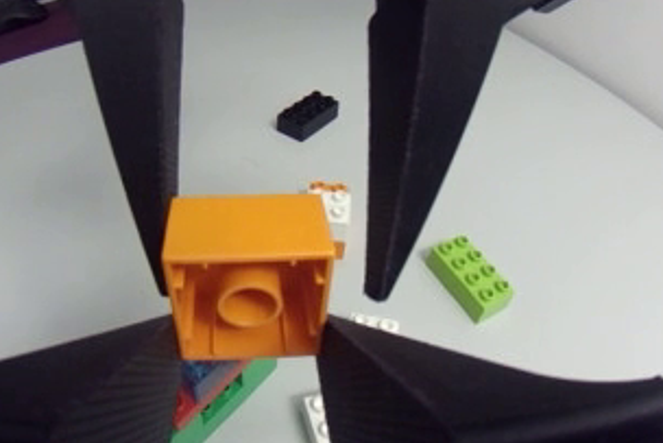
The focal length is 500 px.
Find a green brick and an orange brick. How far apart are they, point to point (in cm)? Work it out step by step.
Green brick: pixel (474, 273), depth ≈ 32.0 cm
Orange brick: pixel (249, 273), depth ≈ 10.0 cm
Offset in the image plane ≈ 15.7 cm
Depth offset = 32.0 - 10.0 = 22.0 cm
Total distance = √(offset in the image plane² + depth offset²) = √(15.7² + 22.0²) = 27.0 cm
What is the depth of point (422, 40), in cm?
9.1
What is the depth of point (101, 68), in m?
0.089
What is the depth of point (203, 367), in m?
0.222
